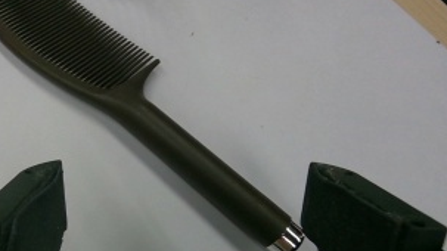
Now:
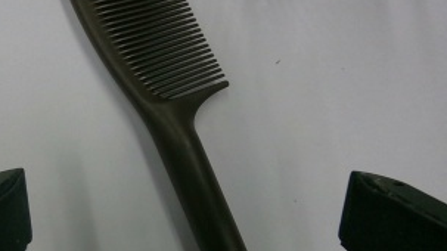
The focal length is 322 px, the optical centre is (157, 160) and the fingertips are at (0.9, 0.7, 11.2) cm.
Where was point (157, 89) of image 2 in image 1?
[100, 82]
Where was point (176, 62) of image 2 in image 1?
[106, 58]
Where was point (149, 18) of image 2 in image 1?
[63, 30]
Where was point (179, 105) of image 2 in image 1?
[125, 86]
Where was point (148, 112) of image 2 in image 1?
[102, 100]
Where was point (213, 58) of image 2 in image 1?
[135, 45]
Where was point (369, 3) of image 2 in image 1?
out of view
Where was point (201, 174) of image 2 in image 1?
[171, 131]
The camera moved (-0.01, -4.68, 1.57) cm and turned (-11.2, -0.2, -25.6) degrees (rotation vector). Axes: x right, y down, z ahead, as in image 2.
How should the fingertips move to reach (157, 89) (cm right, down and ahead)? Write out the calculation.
Same point in image 1: (100, 82)
Lens distortion: small
Corrected for the turn = (100, 82) rotated by (11.2, 0.2, 25.6) degrees = (154, -5)
Parallax in y = -5 − 89 = -94 px
Pixels from centre = -5 − 160 = -165 px
Depth = (focal length × move down − pixels from centre × move ahead) / parallax = (322 × (-4.68) − (-165) × 1.57) / (-94) = (-1506.96 − (-259.05)) / (-94) = -1247.91 / (-94) = 13.3 cm
Right of the camera = (x − centre x) × depth / focal length = (157 − 157) × 13.3 / 322 = 0.0 cm
Down from the camera = (y − centre y) × depth / focal length = (89 − 160) × 13.3 / 322 = -2.9 cm
From the fingertips = (right, down, depth) − fingertips = (0.0, -2.9, 13.3) − (0.9, 0.7, 11.2) = (-0.9, -3.6, 2.1) cm
Between the fingers? no
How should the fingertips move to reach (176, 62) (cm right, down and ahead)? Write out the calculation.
Same point in image 1: (106, 58)
Lens distortion: small
Corrected for the turn = (106, 58) rotated by (11.2, 0.2, 25.6) degrees = (171, -28)
Parallax in y = -28 − 62 = -90 px
Pixels from centre = -28 − 160 = -188 px
Depth = (focal length × move down − pixels from centre × move ahead) / parallax = (322 × (-4.68) − (-188) × 1.57) / (-90) = (-1506.96 − (-295.16)) / (-90) = -1211.8 / (-90) = 13.5 cm
Right of the camera = (x − centre x) × depth / focal length = (176 − 157) × 13.5 / 322 = 0.8 cm
Down from the camera = (y − centre y) × depth / focal length = (62 − 160) × 13.5 / 322 = -4.1 cm
From the fingertips = (right, down, depth) − fingertips = (0.8, -4.1, 13.5) − (0.9, 0.7, 11.2) = (-0.1, -4.8, 2.3) cm
Between the fingers? no
